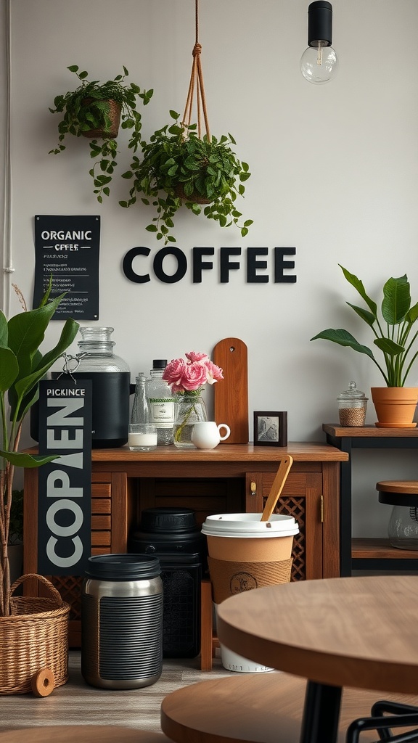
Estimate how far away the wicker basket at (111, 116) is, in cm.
350.4
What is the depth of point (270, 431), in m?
3.34
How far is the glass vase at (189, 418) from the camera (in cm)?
334.8
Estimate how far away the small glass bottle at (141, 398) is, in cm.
345.7
